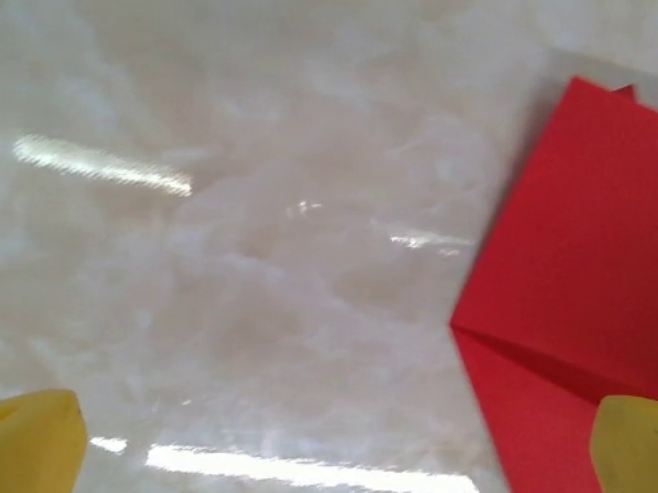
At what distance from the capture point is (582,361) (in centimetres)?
19.8

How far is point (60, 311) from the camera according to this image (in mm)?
172

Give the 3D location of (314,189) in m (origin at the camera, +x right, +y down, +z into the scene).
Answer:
(-0.005, -0.020, 0.179)

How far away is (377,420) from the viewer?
0.20 m

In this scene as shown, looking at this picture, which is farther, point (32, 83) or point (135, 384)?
point (135, 384)

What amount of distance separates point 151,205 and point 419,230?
3.61 inches

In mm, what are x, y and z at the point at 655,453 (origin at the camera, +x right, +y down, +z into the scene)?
(49, 31, 78)

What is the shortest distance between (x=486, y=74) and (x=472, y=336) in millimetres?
96

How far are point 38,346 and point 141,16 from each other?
0.11 m

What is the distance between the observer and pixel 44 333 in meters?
0.17

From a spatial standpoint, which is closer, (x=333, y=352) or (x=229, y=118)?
(x=229, y=118)

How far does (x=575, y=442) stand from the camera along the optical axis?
212 mm

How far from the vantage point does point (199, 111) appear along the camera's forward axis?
168mm

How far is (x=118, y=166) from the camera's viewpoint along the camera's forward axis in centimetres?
16.7

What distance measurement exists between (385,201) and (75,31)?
0.368 feet

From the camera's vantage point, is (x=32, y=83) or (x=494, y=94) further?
(x=494, y=94)

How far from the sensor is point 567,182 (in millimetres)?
180

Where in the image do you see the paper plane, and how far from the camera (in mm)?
[611, 250], 182 mm
